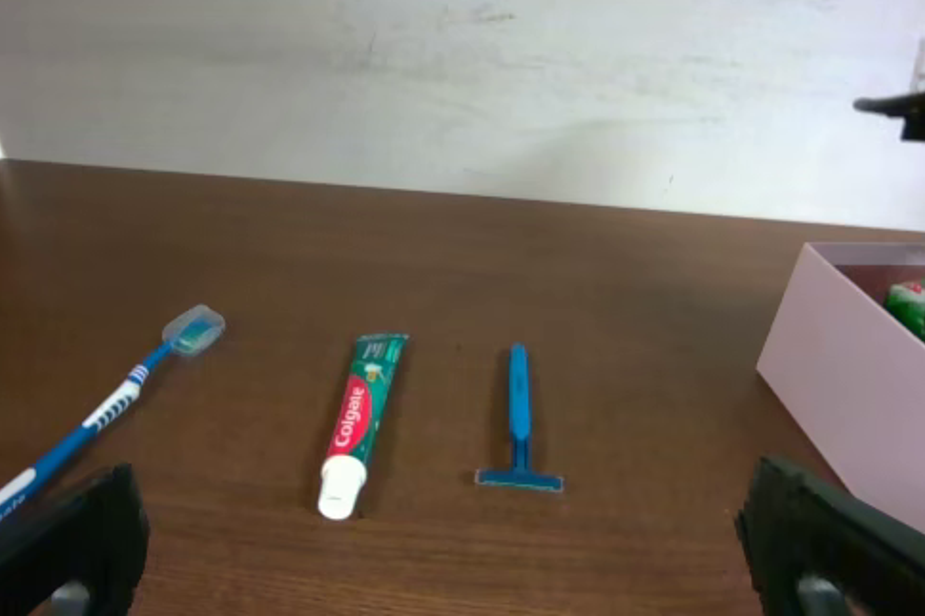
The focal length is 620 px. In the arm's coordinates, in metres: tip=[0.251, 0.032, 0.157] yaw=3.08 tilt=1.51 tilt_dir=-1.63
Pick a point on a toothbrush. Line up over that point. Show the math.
Toothbrush: pixel (195, 328)
Spot straight below the gripper: below the image
Error right in the image ≈ -0.155 m
Error up in the image ≈ 0.255 m
Image right, in the arm's axes = (cos(yaw), sin(yaw)) = (cos(3.08), sin(3.08)) = (-0.998, 0.062)
Image up, in the arm's axes = (-sin(yaw), cos(yaw)) = (-0.062, -0.998)
Move = error right × image right + error up × image up = -0.155 × (-0.998, 0.062) + 0.255 × (-0.062, -0.998) = (0.139, -0.264) m
Target = tip + move = (0.251, 0.032) + (0.139, -0.264) = (0.390, -0.232) m
Length of the move = √(0.139² + (-0.264)²) = 0.298 m
Lined up to begin with (within 0.02 m)? 0.298 ≥ 0.02, so no
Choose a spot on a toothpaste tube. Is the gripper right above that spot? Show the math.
Toothpaste tube: pixel (378, 348)
Spot straight below the gripper: below the image
Error right in the image ≈ -0.037 m
Error up in the image ≈ 0.241 m
Image right, in the arm's axes = (cos(yaw), sin(yaw)) = (cos(3.08), sin(3.08)) = (-0.998, 0.062)
Image up, in the arm's axes = (-sin(yaw), cos(yaw)) = (-0.062, -0.998)
Move = error right × image right + error up × image up = -0.037 × (-0.998, 0.062) + 0.241 × (-0.062, -0.998) = (0.022, -0.243) m
Target = tip + move = (0.251, 0.032) + (0.022, -0.243) = (0.273, -0.211) m
Length of the move = √(0.022² + (-0.243)²) = 0.244 m
Lined up (within 0.02 m)? 0.244 ≥ 0.02, so no
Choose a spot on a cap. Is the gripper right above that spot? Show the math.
Cap: pixel (344, 473)
Spot straight below the gripper: below the image
Error right in the image ≈ -0.041 m
Error up in the image ≈ 0.136 m
Image right, in the arm's axes = (cos(yaw), sin(yaw)) = (cos(3.08), sin(3.08)) = (-0.998, 0.062)
Image up, in the arm's axes = (-sin(yaw), cos(yaw)) = (-0.062, -0.998)
Move = error right × image right + error up × image up = -0.041 × (-0.998, 0.062) + 0.136 × (-0.062, -0.998) = (0.032, -0.138) m
Target = tip + move = (0.251, 0.032) + (0.032, -0.138) = (0.283, -0.106) m
Length of the move = √(0.032² + (-0.138)²) = 0.142 m
Lined up (within 0.02 m)? 0.142 ≥ 0.02, so no
